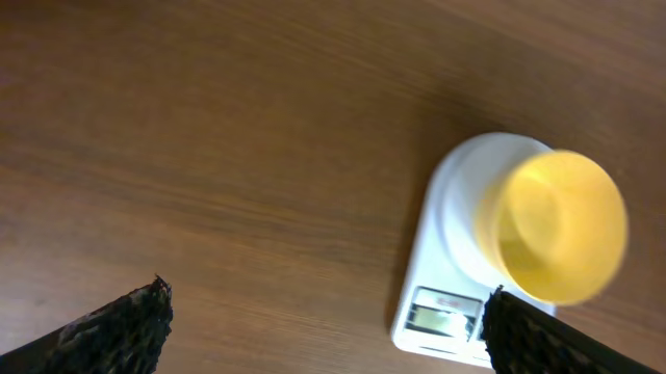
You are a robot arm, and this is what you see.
The image puts the spot at <349, 65> at a depth of 12.8 inches.
A straight line from the spot at <260, 267> to the spot at <80, 231> would be 5.9 inches long.
Measured from the camera, the farther of the spot at <221, 58> and the spot at <539, 314> is the spot at <221, 58>.
The distance from the camera to the spot at <80, 231> is 10.9 inches.
From the viewpoint of this photo, the spot at <97, 82> is 11.2 inches away.
